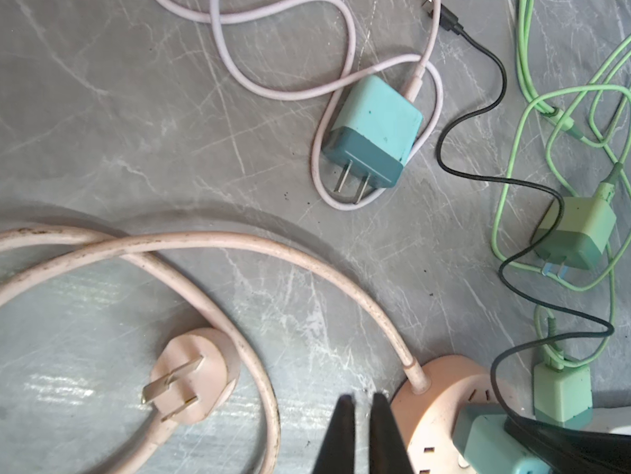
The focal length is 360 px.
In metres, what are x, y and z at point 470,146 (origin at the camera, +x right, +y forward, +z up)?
(0.109, 0.233, 0.059)

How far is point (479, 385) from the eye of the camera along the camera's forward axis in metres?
0.221

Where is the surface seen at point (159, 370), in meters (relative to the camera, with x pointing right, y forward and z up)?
(-0.067, 0.175, -0.055)

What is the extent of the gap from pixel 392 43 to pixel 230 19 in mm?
94

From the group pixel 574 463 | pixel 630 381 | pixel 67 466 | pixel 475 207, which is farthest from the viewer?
pixel 630 381

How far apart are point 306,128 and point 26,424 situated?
0.177 m

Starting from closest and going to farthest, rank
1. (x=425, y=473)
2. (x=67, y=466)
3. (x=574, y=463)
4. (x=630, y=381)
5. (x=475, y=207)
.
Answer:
(x=574, y=463) < (x=67, y=466) < (x=425, y=473) < (x=475, y=207) < (x=630, y=381)

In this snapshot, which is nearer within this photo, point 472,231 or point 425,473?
point 425,473

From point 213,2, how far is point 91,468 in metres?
0.203

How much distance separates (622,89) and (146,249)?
0.312 meters

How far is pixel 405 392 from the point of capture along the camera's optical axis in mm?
232

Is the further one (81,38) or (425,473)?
(425,473)

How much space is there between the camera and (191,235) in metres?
0.176

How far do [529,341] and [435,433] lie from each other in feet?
0.396

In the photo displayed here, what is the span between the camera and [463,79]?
22.5 cm

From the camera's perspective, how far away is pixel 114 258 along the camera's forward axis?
0.589 feet

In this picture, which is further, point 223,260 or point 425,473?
point 425,473

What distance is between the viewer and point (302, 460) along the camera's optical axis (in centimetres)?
22.2

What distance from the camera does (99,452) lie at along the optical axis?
188mm

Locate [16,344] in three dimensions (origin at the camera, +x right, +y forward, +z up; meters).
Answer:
(-0.123, 0.173, -0.041)

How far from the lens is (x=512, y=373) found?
0.890 ft

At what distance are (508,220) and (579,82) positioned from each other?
130mm

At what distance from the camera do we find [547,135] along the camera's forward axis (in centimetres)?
25.6
